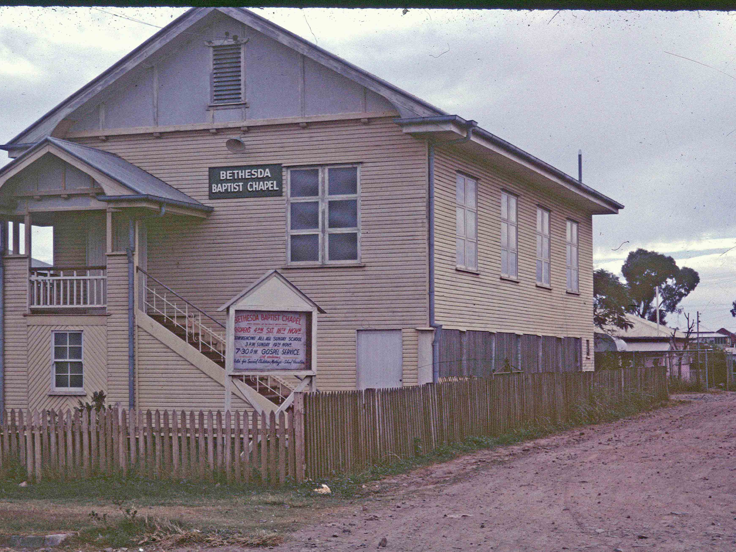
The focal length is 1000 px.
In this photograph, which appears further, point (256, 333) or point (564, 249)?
point (564, 249)

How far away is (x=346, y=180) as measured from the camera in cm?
2238

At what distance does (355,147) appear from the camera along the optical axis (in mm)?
22150

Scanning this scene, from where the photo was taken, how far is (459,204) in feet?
77.4

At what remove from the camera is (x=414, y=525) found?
35.2 feet

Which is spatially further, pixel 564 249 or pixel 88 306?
pixel 564 249

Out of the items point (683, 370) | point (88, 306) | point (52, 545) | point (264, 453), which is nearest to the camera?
point (52, 545)

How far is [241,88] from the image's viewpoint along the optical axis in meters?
22.9

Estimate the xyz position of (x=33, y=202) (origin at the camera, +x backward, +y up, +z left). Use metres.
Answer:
(-21.54, 1.59, 7.27)

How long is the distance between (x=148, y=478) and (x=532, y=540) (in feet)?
21.3

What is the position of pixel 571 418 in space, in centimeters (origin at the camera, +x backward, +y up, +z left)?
(-2465, -347, -494)

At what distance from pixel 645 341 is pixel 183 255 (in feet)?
186

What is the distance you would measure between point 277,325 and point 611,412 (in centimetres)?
1375

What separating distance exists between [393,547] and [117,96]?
17.1 metres

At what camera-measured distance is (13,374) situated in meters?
21.8

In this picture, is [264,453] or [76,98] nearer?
[264,453]

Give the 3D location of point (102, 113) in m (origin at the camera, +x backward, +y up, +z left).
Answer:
(-23.96, 3.93, 6.40)

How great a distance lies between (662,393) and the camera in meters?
33.4

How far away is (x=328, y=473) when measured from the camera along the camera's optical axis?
14.2m

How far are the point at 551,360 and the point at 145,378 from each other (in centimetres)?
1420

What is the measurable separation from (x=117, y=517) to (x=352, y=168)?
12584 millimetres

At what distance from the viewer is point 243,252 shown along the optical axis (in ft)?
74.6

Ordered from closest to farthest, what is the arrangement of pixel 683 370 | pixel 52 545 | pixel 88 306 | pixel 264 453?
1. pixel 52 545
2. pixel 264 453
3. pixel 88 306
4. pixel 683 370
